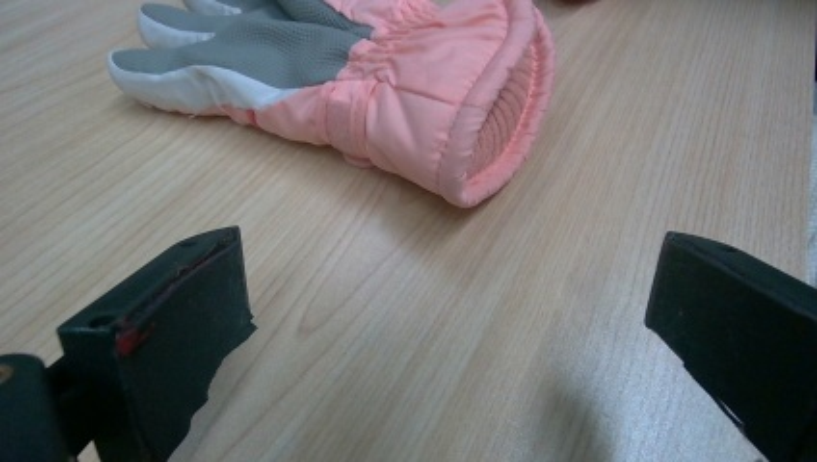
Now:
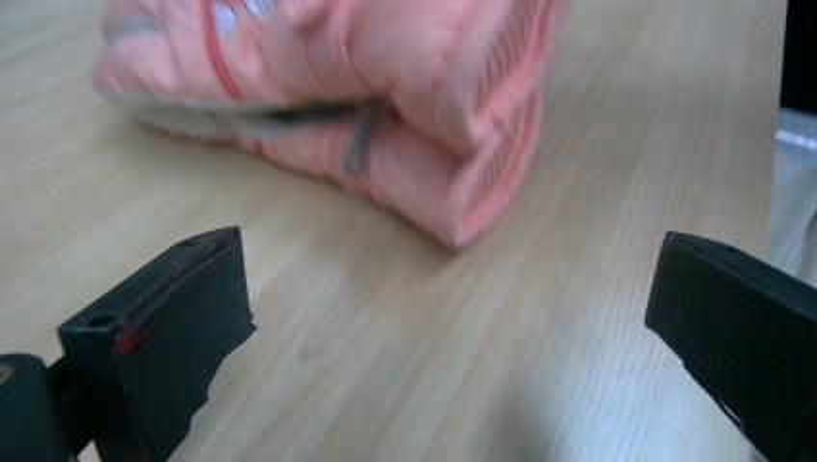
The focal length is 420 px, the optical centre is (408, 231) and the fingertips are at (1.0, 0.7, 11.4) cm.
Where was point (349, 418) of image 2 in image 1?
[351, 397]
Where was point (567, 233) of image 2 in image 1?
[585, 196]
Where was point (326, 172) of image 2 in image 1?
[325, 141]
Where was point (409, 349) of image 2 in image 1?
[415, 322]
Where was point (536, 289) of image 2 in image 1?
[553, 255]
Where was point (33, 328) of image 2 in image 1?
[21, 310]
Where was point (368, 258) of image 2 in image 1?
[371, 227]
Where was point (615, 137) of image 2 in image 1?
[634, 96]
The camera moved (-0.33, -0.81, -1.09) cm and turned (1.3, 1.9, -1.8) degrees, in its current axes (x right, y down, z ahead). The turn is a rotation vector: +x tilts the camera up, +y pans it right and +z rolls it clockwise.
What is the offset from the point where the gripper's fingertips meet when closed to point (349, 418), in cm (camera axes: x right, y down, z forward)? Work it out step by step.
Same point in image 1: (351, 397)
Lens distortion: small
Without the rotation = (351, 397) rotated by (-1.3, -1.9, 1.8) degrees = (331, 407)
Parallax in x = 331 - 349 = -18 px
Pixels from centre = 331 - 408 = -77 px
Depth = (focal length * move right - pixels from centre * move ahead) / parallax = (420 * (-0.33) - (-77) * (-1.09)) / (-18) = (-138.6 - 83.93) / (-18) = -222.53 / (-18) = 12.4 cm
Right of the camera = (x - centre x) * depth / focal length = (349 - 408) * 12.4 / 420 = -1.7 cm
Down from the camera = (y - centre y) * depth / focal length = (418 - 231) * 12.4 / 420 = 5.5 cm
Offset = (right, down, depth) - fingertips = (-1.7, 5.5, 12.4) - (1.0, 0.7, 11.4) = (-2.7, 4.8, 1.0) cm
Would the fingertips close on that exact spot? no
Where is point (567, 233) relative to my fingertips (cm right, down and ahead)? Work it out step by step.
Same point in image 1: (585, 196)
Lens distortion: small
Without the rotation = (585, 196) rotated by (-1.3, -1.9, 1.8) degrees = (569, 211)
Parallax in y = 211 - 233 = -22 px
Pixels from centre = 211 - 231 = -20 px
Depth = (focal length * move down - pixels from centre * move ahead) / parallax = (420 * (-0.81) - (-20) * (-1.09)) / (-22) = (-340.2 - 21.8) / (-22) = -362 / (-22) = 16.5 cm
Right of the camera = (x - centre x) * depth / focal length = (567 - 408) * 16.5 / 420 = 6.2 cm
Down from the camera = (y - centre y) * depth / focal length = (233 - 231) * 16.5 / 420 = 0.1 cm
Offset = (right, down, depth) - fingertips = (6.2, 0.1, 16.5) - (1.0, 0.7, 11.4) = (5.2, -0.6, 5.1) cm
Would the fingertips close on that exact spot? no
